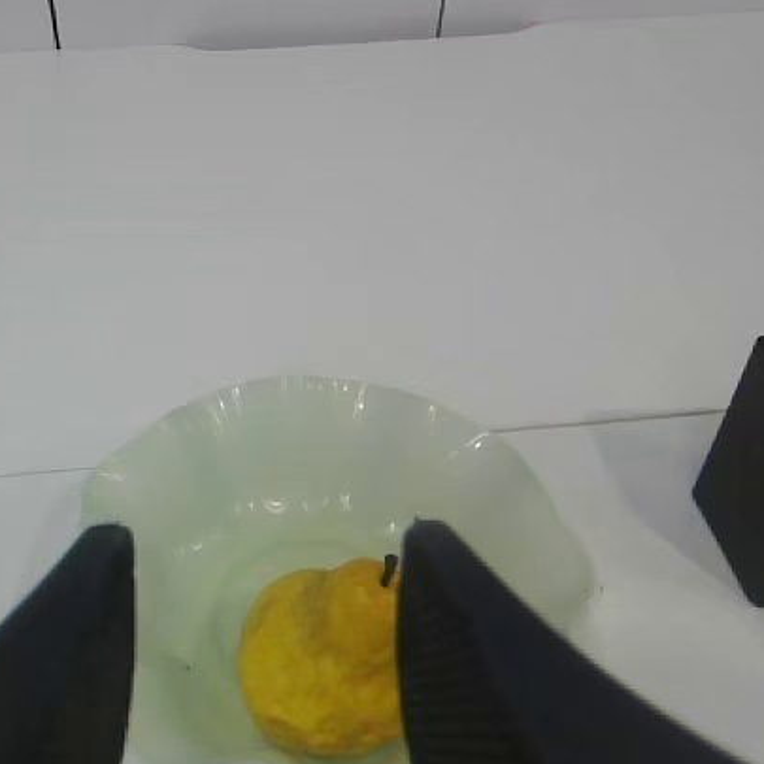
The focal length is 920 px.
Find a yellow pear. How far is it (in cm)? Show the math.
Pixel: (315, 649)
Edges: (316, 570), (321, 755)
Apparent span = √((321 - 316)² + (755 - 570)²) = 185 px
Real span ≈ 6.6 cm
Distance from the camera = focal length · real span / apparent span = 920 · 6.6 / 185 = 32.8 cm
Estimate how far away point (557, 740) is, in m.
0.073
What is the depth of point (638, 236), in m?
0.668
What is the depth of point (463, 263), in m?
0.644
